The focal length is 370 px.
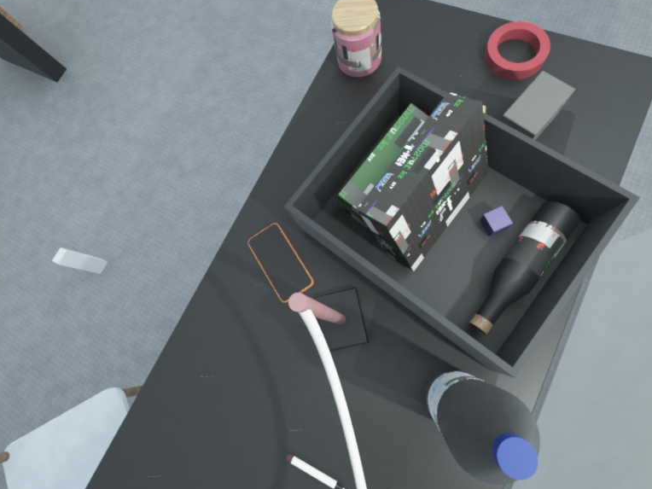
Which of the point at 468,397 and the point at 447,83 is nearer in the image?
the point at 468,397

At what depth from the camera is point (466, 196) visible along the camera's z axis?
0.63 m

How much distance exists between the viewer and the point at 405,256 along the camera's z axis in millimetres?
576

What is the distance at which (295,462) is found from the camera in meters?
0.59

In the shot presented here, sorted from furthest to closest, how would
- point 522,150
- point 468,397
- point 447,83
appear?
point 447,83
point 522,150
point 468,397

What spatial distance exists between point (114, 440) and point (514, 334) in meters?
0.70

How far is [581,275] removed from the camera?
48.9 centimetres

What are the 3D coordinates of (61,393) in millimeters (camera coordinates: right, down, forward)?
(-1169, 659, 1668)

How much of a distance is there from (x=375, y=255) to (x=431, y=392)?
239 mm

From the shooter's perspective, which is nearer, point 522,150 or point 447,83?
point 522,150

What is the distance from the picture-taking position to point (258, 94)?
6.180ft

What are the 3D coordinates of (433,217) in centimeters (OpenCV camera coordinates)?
(16.8, -4.3, 57.8)

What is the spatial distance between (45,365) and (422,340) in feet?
6.05

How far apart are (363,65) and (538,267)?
48.5 centimetres

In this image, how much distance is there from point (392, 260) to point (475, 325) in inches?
6.76

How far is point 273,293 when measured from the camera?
68.0 centimetres

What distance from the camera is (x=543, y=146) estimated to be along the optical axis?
21.24 inches

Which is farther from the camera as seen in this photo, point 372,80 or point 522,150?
point 372,80

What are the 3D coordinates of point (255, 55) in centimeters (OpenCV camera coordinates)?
(-36.6, -98.5, 194.7)

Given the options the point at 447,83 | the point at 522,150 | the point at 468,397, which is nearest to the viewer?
the point at 468,397

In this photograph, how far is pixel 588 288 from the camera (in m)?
1.40

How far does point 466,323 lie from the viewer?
1.994ft
